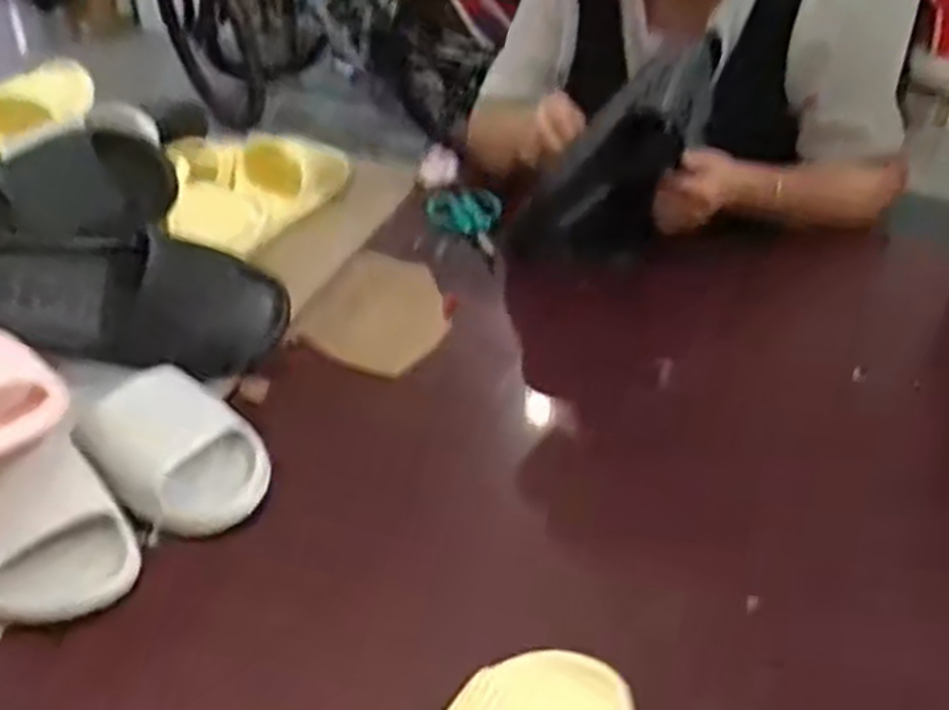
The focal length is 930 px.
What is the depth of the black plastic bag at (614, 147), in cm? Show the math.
Edges: (716, 34), (521, 258)
Physical size ≈ 30.2 cm
Apparent size = sqrt((716 - 521)^2 + (258 - 34)^2) = 297 px
Depth = focal length * physical size / apparent size = 930 * 30.2 / 297 = 94.6 cm
